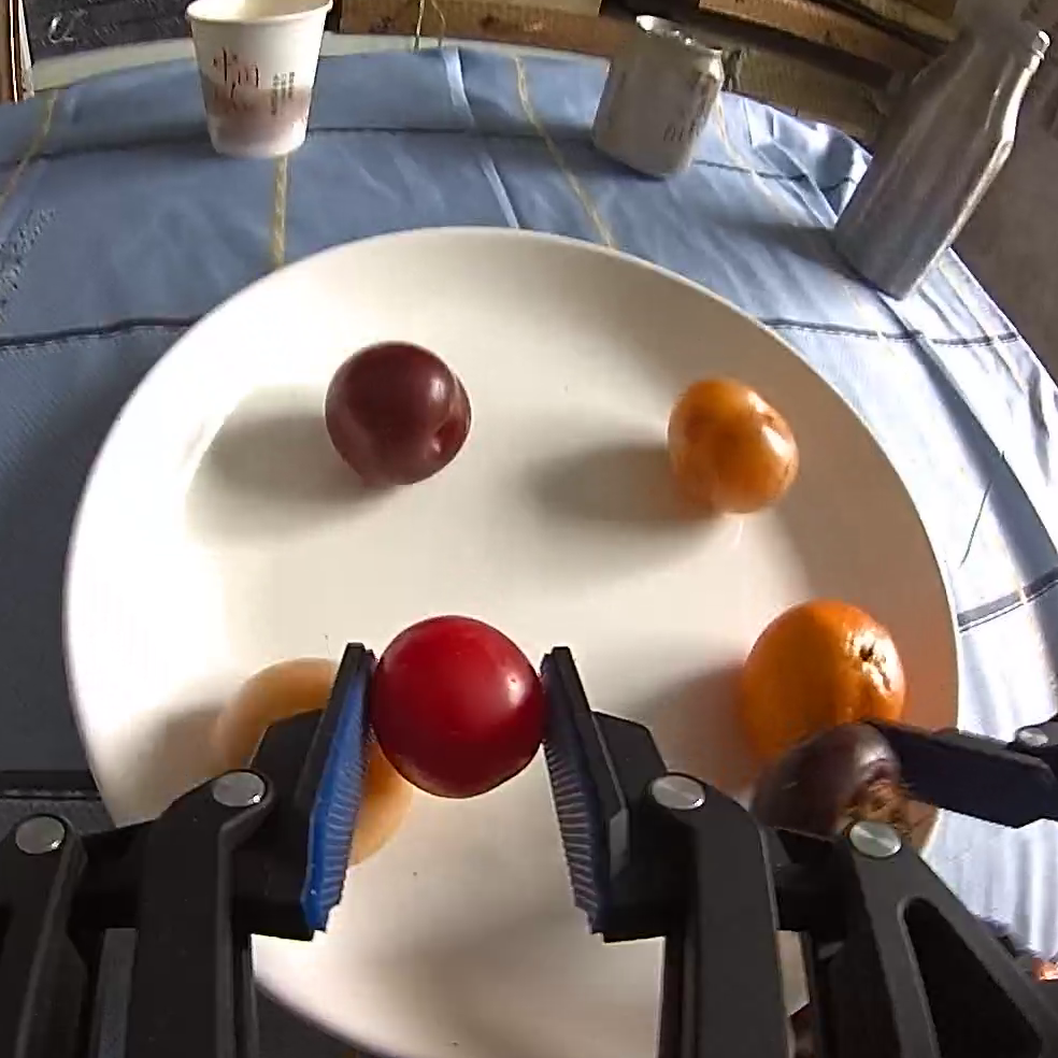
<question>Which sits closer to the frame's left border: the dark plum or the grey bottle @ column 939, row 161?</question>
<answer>The dark plum.</answer>
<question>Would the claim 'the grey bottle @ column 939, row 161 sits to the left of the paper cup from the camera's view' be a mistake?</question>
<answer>Yes.</answer>
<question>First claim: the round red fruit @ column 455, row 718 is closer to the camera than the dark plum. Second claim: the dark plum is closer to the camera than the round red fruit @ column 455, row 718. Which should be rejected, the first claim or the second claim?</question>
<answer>The second claim.</answer>
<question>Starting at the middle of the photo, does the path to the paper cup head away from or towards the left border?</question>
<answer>Towards.</answer>
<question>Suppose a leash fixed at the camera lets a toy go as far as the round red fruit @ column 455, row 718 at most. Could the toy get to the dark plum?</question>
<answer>No.</answer>
